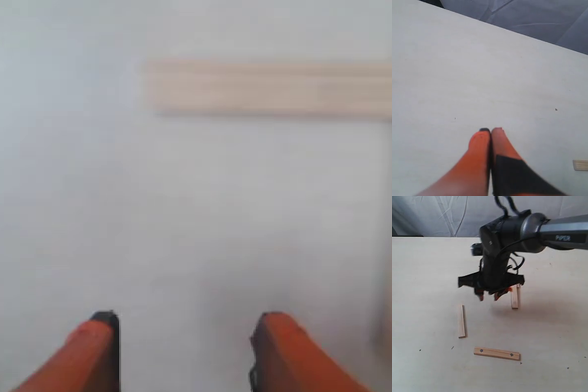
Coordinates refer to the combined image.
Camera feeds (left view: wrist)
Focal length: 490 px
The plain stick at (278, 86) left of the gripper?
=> no
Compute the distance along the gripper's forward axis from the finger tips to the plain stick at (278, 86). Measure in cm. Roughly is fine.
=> 6 cm
